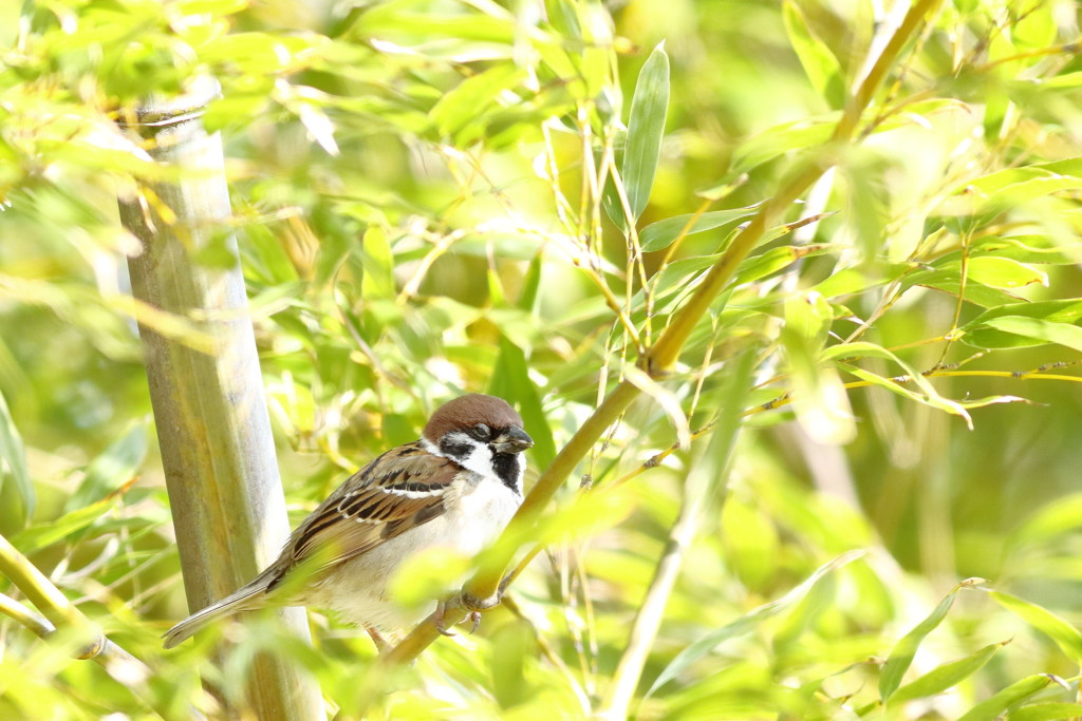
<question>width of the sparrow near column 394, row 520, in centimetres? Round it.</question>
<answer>approximately 6 cm</answer>
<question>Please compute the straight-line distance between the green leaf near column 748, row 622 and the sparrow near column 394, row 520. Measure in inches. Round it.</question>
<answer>approximately 7 in</answer>
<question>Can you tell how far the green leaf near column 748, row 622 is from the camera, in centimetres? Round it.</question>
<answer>approximately 44 cm</answer>
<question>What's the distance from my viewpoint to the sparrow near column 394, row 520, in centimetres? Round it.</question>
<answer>approximately 58 cm</answer>
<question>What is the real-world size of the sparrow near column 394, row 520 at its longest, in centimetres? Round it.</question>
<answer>approximately 14 cm</answer>
